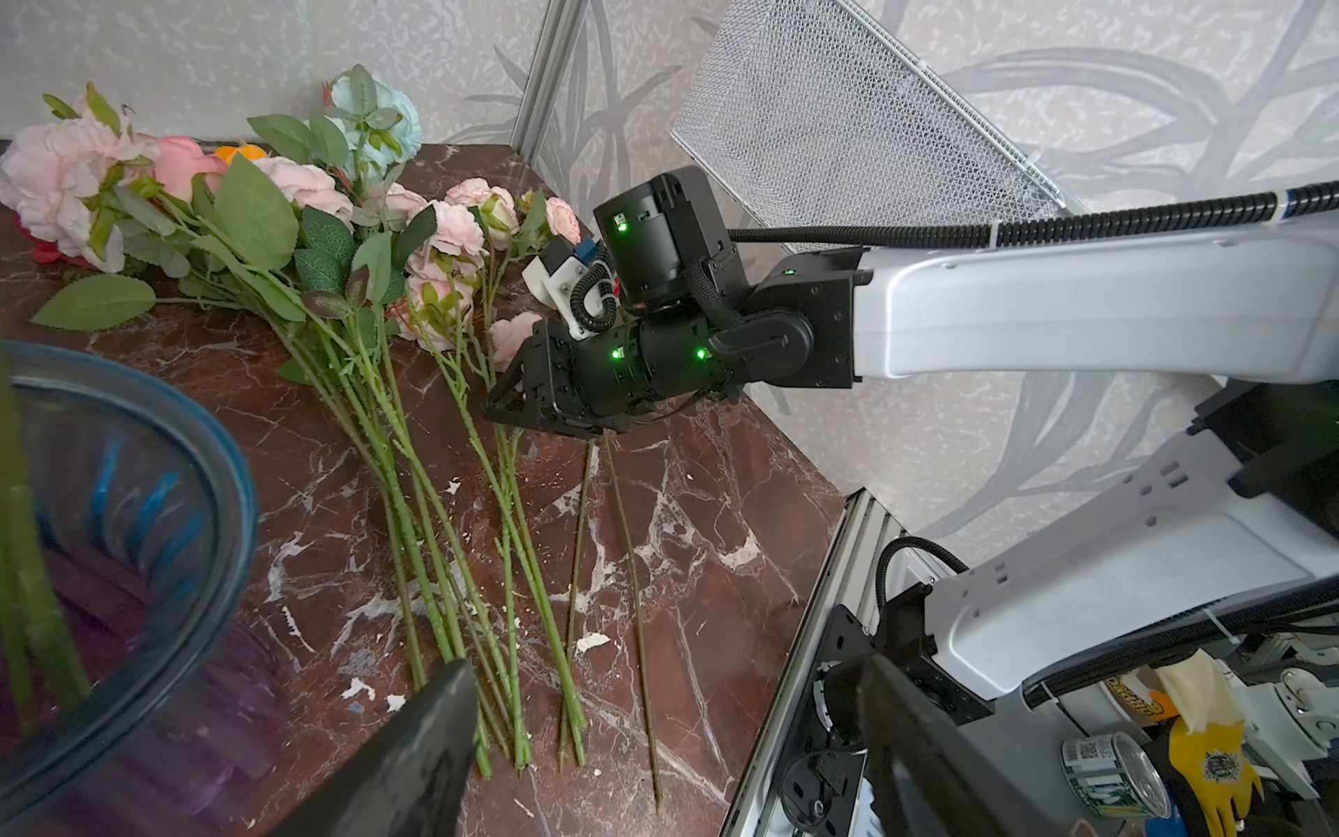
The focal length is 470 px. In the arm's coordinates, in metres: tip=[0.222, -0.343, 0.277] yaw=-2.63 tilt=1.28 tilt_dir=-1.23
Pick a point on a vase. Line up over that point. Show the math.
Vase: pixel (182, 464)
Spot straight below the gripper: (423, 830)
Offset right in the picture ≈ -0.111 m
Offset up in the picture ≈ 0.047 m
Picture right, in the arm's axes = (cos(yaw), sin(yaw)) = (cos(-2.63), sin(-2.63)) = (-0.872, -0.490)
Picture up, in the arm's axes = (-sin(yaw), cos(yaw)) = (0.490, -0.872)
Move = offset right × picture right + offset up × picture up = -0.111 × (-0.872, -0.490) + 0.047 × (0.490, -0.872) = (0.120, 0.013) m
New position = tip + move = (0.222, -0.343) + (0.120, 0.013) = (0.342, -0.330) m
Distance to move = √(0.120² + 0.013²) = 0.121 m
Lined up before moving (within 0.02 m)? 0.121 ≥ 0.02, so no
